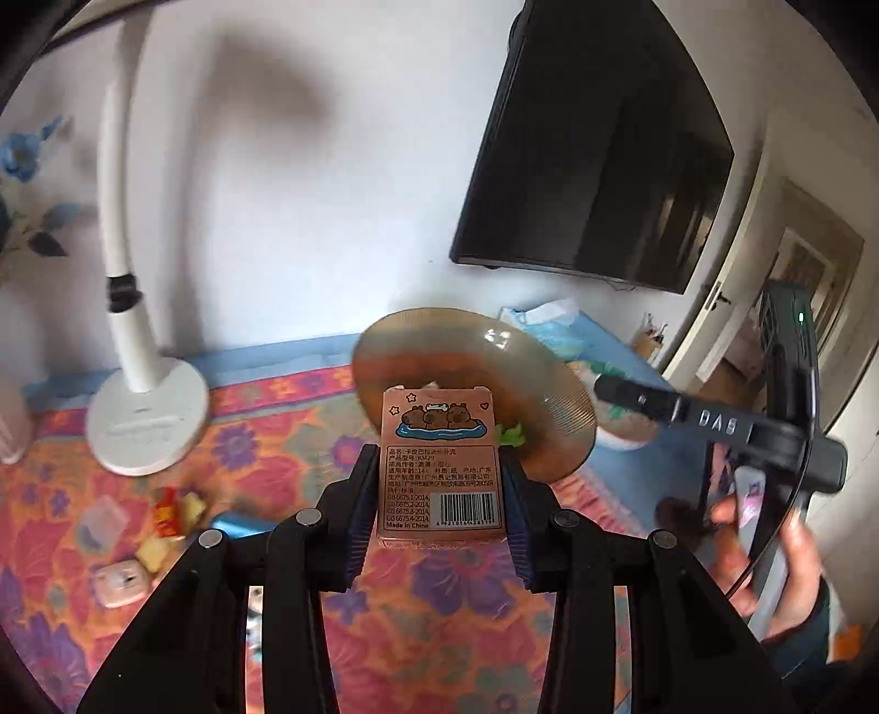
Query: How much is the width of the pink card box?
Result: 3.9 centimetres
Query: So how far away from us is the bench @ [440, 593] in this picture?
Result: 22.2 centimetres
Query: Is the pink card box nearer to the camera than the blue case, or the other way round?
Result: the pink card box
